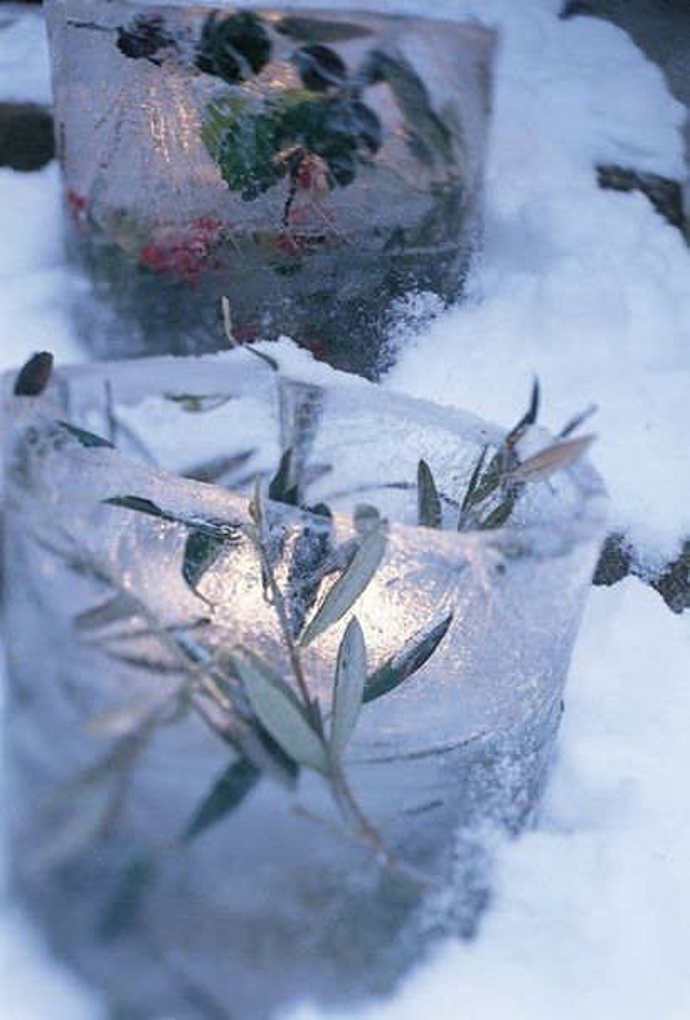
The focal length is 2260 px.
Question: Which is farther from the spot the photo was taken from, the green leaf at (x=347, y=687) or point (x=573, y=416)?
Answer: Point (x=573, y=416).

Question: I'm checking: the frozen plant stem at (x=315, y=717) further than 0.5 m from the camera?
Answer: Yes.

Question: Distance of the green leaf at (x=347, y=687) relative to the leafy sprig at (x=504, y=473) in metres?
Answer: 0.107 m.

Question: how far is the frozen plant stem at (x=315, y=717) from point (x=330, y=157) in real life
Measure in metres.
Answer: 0.387 m.

